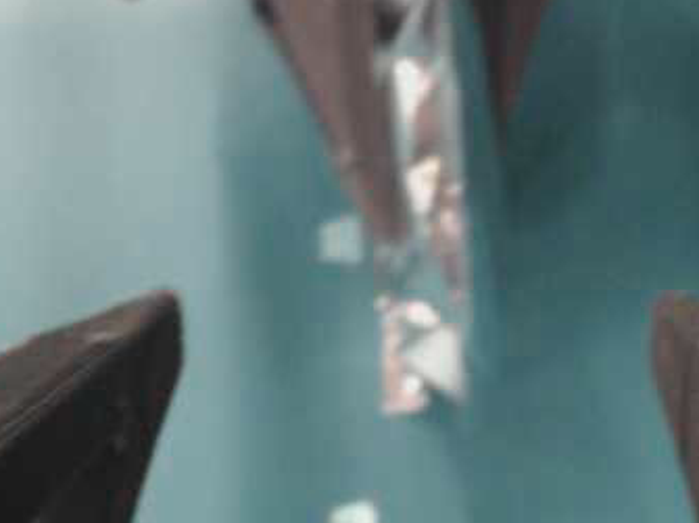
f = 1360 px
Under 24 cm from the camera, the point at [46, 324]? Nope.
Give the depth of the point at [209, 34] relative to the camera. It's 43.4 cm away.
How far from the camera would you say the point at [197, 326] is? Approximately 41.8 cm.
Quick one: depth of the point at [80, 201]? About 42.5 cm.
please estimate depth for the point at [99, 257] About 42.2 cm.
